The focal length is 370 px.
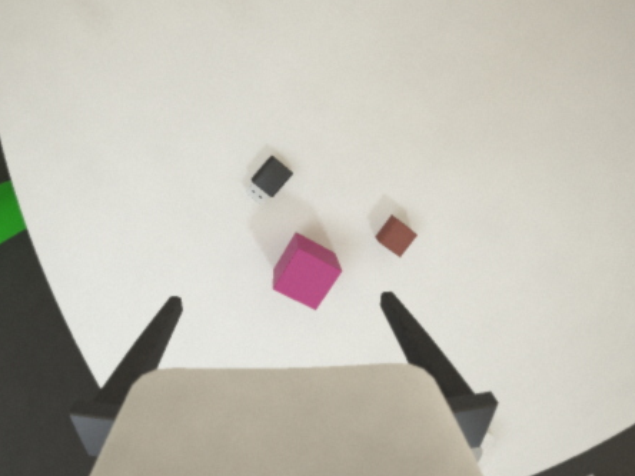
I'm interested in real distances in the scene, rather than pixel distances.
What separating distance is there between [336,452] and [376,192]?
23.5cm

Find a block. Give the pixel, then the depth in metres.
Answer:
(395,236), 0.265 metres

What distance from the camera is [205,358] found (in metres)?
0.302

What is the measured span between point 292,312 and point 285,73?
18.3 centimetres

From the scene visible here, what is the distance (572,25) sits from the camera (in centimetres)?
23.6

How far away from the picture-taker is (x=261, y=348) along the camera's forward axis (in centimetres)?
30.4

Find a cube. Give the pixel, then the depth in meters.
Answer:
(306, 272), 0.247 meters

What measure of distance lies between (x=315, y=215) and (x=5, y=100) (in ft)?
0.895

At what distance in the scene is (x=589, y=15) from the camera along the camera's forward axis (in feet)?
0.765

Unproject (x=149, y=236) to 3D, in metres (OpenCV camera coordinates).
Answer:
(-0.128, -0.002, 0.262)

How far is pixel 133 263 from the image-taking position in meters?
0.268

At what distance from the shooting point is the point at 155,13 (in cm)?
21.0

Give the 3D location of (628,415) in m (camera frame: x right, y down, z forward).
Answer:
(0.556, 0.286, 0.435)

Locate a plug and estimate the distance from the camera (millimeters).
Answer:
[269, 179], 250 millimeters

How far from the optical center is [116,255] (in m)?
0.264

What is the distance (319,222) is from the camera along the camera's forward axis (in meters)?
0.273
